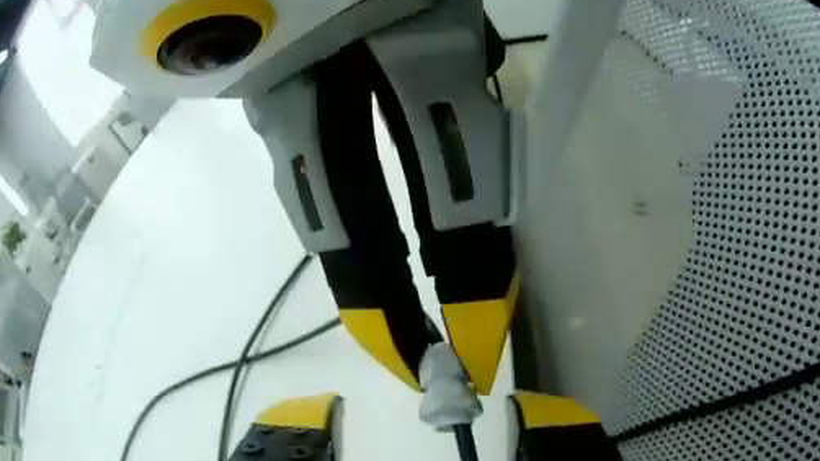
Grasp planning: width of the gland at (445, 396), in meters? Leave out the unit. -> 0.017
